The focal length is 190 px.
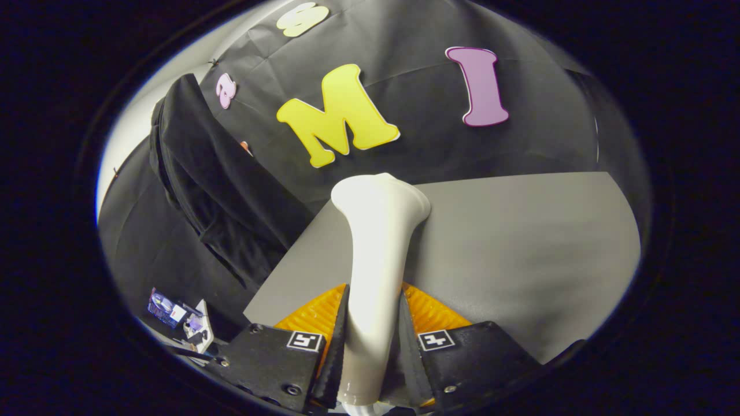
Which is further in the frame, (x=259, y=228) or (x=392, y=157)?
(x=392, y=157)

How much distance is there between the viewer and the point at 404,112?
46.3 cm

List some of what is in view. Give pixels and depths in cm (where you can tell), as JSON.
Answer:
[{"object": "grey table", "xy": [520, 242], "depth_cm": 11.2}, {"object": "dark packet", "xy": [162, 306]}, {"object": "white garment steamer", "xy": [376, 254], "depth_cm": 12.7}, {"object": "black garment", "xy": [214, 179]}]

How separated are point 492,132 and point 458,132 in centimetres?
11.2

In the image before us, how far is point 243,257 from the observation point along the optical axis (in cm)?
26.9

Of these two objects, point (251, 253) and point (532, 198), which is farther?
point (251, 253)

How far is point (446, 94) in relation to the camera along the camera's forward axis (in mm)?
382

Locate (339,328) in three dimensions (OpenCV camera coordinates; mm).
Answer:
(-18, 70, 77)

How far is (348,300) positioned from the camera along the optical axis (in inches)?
4.37

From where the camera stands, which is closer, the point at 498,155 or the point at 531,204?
the point at 531,204

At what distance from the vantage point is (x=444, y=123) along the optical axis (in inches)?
17.93

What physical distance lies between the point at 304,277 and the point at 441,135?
1.760 feet

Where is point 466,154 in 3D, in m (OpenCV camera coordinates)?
(0.286, -0.205, 0.512)

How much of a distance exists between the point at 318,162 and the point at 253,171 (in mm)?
444

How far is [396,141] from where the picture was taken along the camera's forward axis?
1.785 ft

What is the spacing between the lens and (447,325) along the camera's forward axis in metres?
0.076

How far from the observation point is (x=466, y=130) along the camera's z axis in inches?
17.83

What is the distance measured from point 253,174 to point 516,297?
372mm
